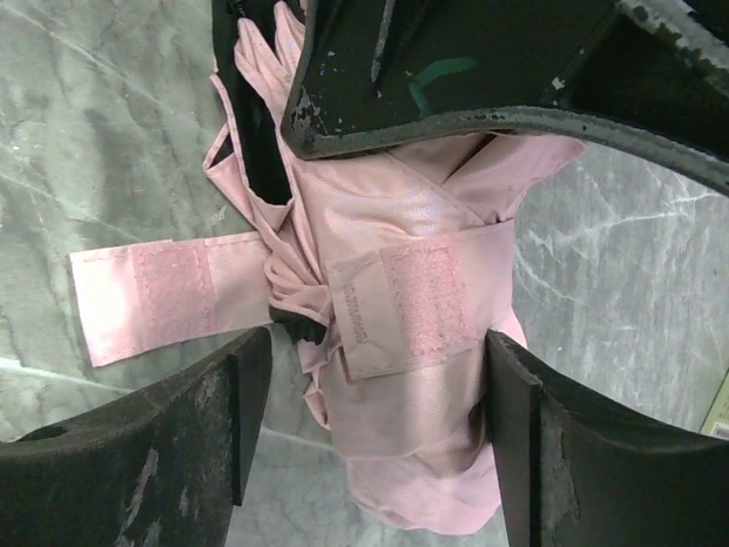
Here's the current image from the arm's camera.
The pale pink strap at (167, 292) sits 0.061 meters from the gripper's fingertips.
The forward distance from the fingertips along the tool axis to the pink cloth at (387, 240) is 0.006 meters.
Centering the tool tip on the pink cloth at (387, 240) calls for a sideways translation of 0.004 meters right.
